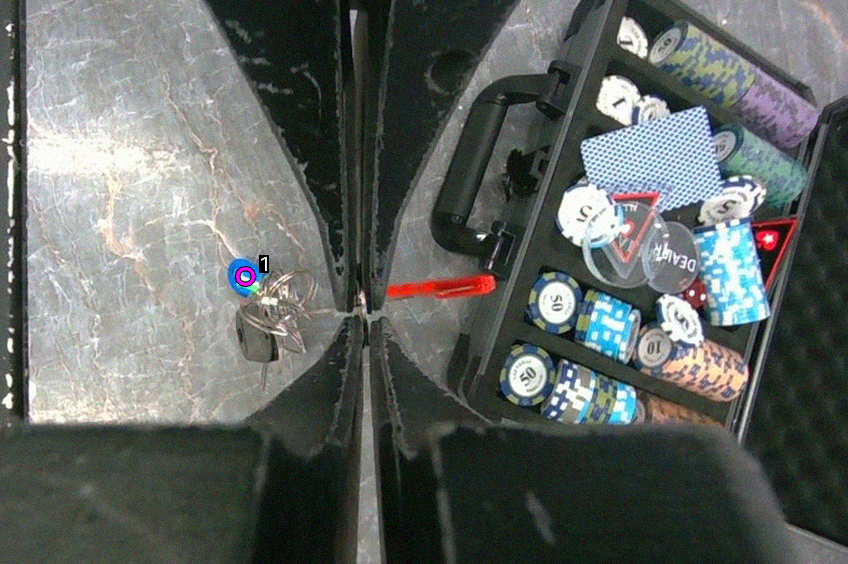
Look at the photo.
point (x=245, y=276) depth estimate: 34.7 cm
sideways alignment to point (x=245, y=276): 8.0 cm left
